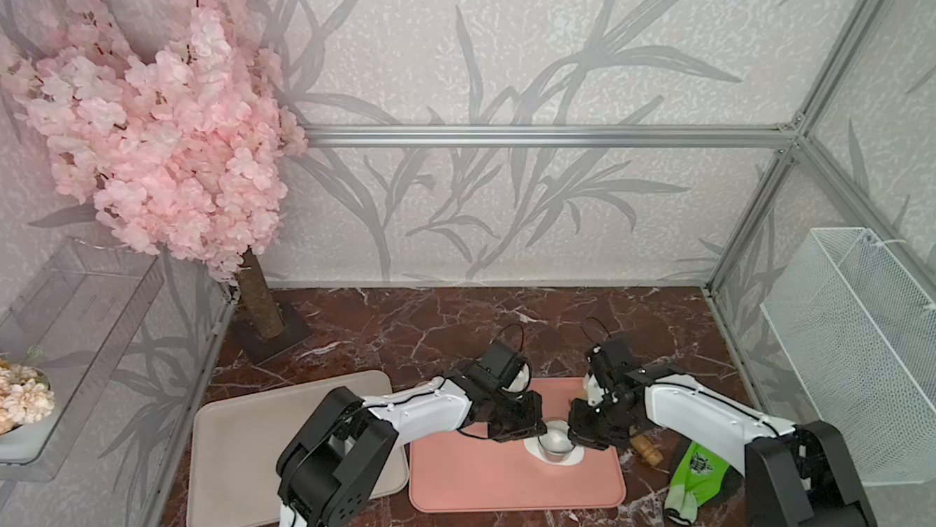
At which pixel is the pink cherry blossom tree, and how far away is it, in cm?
(184, 145), 70.0 cm
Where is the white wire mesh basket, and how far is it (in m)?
(913, 404), 0.609 m
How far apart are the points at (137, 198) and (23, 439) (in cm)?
31.7
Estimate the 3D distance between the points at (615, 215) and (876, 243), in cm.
47.1
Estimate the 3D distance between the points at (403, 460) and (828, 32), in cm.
101.9
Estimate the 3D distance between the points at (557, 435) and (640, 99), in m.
0.633
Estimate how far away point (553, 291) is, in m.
1.210
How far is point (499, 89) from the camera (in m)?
0.922
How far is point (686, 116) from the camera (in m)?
0.960
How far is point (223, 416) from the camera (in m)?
1.004
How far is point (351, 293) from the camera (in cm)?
121.8
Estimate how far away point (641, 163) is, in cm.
103.7
